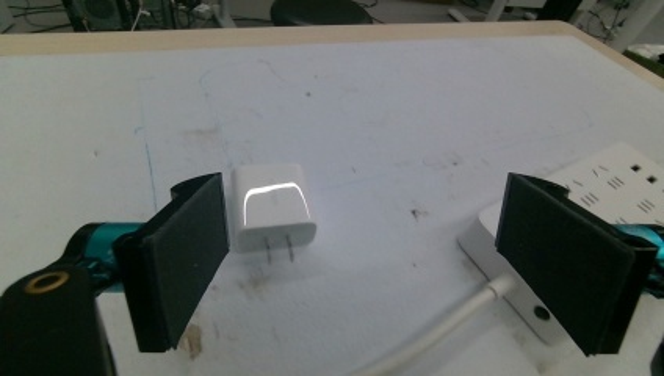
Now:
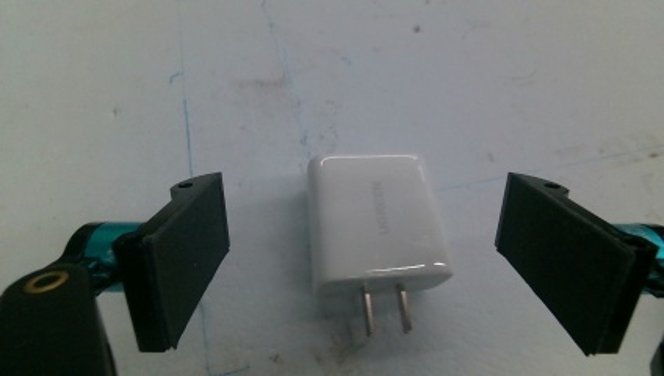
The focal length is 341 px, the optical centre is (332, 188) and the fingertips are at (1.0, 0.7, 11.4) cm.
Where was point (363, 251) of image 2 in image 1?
[263, 214]
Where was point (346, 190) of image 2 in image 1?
[253, 183]
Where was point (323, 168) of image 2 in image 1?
[239, 172]
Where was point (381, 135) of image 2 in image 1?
[281, 158]
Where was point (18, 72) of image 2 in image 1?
[19, 130]
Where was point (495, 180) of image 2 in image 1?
[356, 183]
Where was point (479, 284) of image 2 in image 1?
[343, 240]
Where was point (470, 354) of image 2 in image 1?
[336, 277]
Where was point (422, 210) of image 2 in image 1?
[298, 192]
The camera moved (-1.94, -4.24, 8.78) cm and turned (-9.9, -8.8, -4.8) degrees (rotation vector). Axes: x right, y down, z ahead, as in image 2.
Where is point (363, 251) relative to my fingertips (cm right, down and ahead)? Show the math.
Same point in image 1: (263, 214)
Lens distortion: small
Corrected for the turn = (263, 214) rotated by (9.9, 8.8, 4.8) degrees = (317, 151)
Parallax in y = 151 − 251 = -100 px
Pixels from centre = 151 − 188 = -37 px
Depth = (focal length × move down − pixels from centre × move ahead) / parallax = (341 × (-4.24) − (-37) × 8.78) / (-100) = (-1445.84 − (-324.86)) / (-100) = -1120.98 / (-100) = 11.2 cm
Right of the camera = (x − centre x) × depth / focal length = (363 − 332) × 11.2 / 341 = 1.0 cm
Down from the camera = (y − centre y) × depth / focal length = (251 − 188) × 11.2 / 341 = 2.1 cm
Offset = (right, down, depth) − fingertips = (1.0, 2.1, 11.2) − (1.0, 0.7, 11.4) = (0.0, 1.4, -0.2) cm
Is that point where the fingertips would close? maybe
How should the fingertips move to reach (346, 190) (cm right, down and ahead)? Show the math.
Same point in image 1: (253, 183)
Lens distortion: small
Corrected for the turn = (253, 183) rotated by (9.9, 8.8, 4.8) degrees = (309, 120)
Parallax in y = 120 − 190 = -70 px
Pixels from centre = 120 − 188 = -68 px
Depth = (focal length × move down − pixels from centre × move ahead) / parallax = (341 × (-4.24) − (-68) × 8.78) / (-70) = (-1445.84 − (-597.04)) / (-70) = -848.8 / (-70) = 12.1 cm
Right of the camera = (x − centre x) × depth / focal length = (346 − 332) × 12.1 / 341 = 0.5 cm
Down from the camera = (y − centre y) × depth / focal length = (190 − 188) × 12.1 / 341 = 0.1 cm
Offset = (right, down, depth) − fingertips = (0.5, 0.1, 12.1) − (1.0, 0.7, 11.4) = (-0.5, -0.6, 0.7) cm
Is that point where the fingertips would close? maybe
